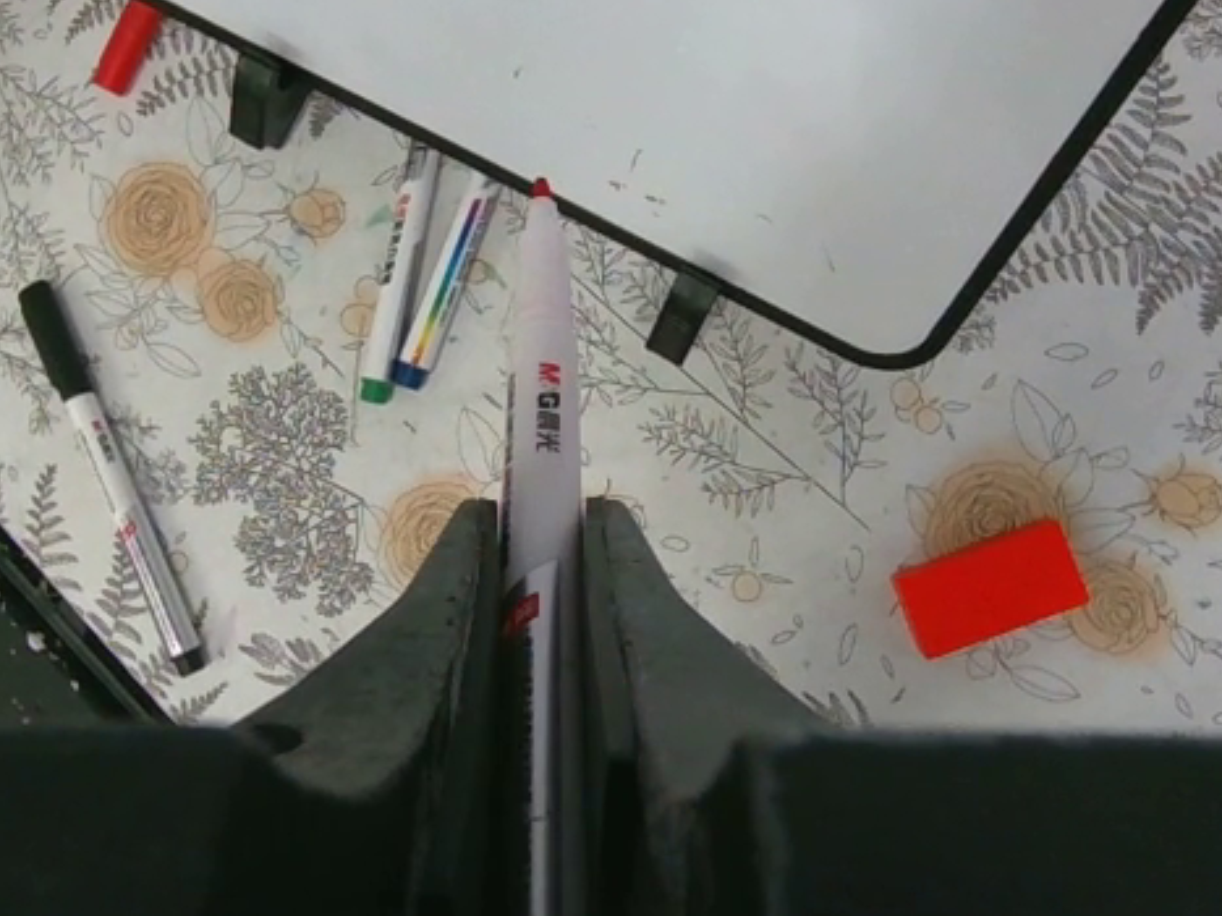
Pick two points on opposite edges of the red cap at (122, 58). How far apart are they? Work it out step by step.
Real size ≈ 3.1 cm
Opposite edges: (107, 89), (148, 7)
Size in the image = √((148 − 107)² + (89 − 7)²) = 92 px
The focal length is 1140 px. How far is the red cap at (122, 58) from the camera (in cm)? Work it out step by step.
Depth = focal length × real size / size in the image = 1140 × 3.1 / 92 = 38.4 cm
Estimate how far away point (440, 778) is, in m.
0.071
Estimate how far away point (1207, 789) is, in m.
0.033
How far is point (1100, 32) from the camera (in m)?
0.236
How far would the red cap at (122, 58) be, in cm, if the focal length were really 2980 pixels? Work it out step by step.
Depth = focal length × real size / size in the image = 2980 × 3.1 / 92 = 100.4 cm
